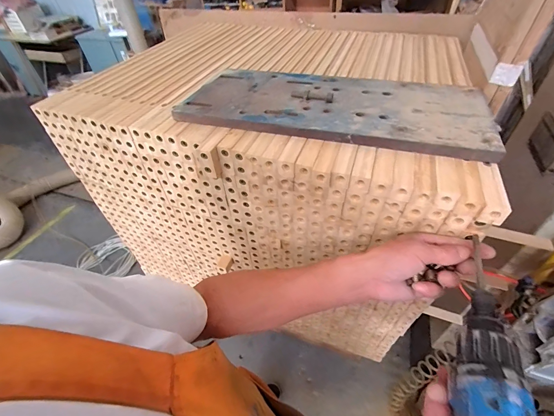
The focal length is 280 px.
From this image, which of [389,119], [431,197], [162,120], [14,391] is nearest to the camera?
[14,391]

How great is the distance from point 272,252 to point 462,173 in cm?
34.2

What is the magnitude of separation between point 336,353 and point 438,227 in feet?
4.083

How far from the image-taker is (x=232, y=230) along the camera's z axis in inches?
21.89

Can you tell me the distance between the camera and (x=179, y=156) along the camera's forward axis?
468 mm

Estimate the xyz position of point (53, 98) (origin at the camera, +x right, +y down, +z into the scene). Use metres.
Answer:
(-0.474, -0.232, 0.594)

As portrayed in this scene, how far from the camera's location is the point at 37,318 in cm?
18.2

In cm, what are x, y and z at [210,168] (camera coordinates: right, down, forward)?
(-10.3, -6.1, 43.6)

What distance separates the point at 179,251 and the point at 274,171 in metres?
0.472

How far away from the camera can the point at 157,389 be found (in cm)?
21.3

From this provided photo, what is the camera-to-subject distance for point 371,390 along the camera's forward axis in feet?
4.103

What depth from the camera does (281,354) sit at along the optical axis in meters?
1.445

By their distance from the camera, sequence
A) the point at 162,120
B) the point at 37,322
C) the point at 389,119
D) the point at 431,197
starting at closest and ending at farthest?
the point at 37,322 → the point at 431,197 → the point at 389,119 → the point at 162,120

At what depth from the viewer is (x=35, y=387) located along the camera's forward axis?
16.1cm

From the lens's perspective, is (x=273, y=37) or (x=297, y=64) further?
(x=273, y=37)

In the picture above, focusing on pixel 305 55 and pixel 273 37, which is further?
pixel 273 37

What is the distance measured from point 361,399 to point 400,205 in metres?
1.257

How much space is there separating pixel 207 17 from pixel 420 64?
84.1cm

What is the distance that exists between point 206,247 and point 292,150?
38.0 centimetres

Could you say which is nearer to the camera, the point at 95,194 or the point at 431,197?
the point at 431,197

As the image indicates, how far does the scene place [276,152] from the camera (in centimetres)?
38.9

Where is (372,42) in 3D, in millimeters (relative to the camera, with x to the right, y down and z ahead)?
(259, -447, 756)

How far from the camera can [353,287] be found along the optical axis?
347 mm
